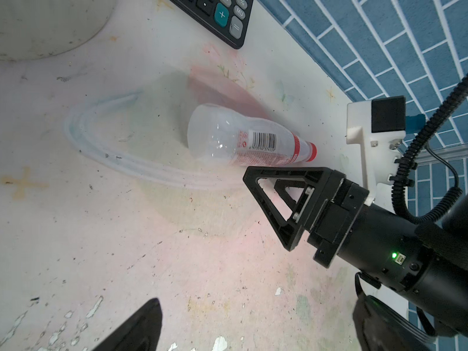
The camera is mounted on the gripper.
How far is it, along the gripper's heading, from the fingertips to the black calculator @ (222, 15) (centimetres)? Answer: 25.5
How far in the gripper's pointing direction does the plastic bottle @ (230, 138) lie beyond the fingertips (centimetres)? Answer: 13.1
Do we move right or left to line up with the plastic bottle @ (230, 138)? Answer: left
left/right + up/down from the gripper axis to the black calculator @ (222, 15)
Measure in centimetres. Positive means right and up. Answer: (-4.0, 16.3)
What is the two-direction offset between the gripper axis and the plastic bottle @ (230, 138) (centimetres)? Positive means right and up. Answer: (-2.4, 4.5)
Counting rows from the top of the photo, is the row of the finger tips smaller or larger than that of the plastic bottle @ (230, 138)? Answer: larger
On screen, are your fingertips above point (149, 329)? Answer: yes
